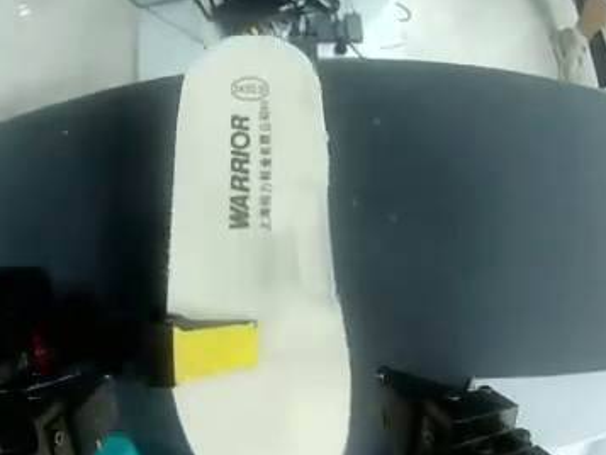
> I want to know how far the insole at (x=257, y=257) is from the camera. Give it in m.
About 0.152m
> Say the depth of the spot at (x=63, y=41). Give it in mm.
About 958mm
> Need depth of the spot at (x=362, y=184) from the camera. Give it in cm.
About 32.2cm
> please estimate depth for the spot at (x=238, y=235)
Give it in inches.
About 6.0in
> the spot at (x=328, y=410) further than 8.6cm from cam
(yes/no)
Yes
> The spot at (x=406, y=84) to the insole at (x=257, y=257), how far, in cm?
About 25.3cm
